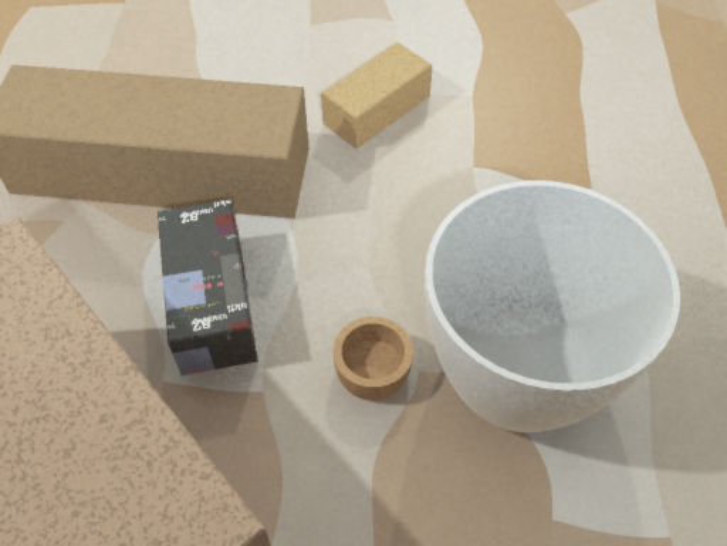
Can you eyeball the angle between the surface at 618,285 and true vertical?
11°
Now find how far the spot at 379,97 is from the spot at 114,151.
5.2 in
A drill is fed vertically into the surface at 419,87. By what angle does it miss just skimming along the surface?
0°
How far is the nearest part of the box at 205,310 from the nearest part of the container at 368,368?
1.3 in
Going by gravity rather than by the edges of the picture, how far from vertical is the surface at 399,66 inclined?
90°
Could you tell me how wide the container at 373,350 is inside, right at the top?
1.0 in
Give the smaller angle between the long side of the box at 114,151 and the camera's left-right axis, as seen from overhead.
7°
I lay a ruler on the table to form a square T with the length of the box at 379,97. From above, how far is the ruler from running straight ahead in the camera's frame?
44°
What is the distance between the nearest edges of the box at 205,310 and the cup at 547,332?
2.8 in
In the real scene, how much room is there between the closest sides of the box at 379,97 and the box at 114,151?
0.7 in
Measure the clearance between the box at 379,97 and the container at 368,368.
4.3 in
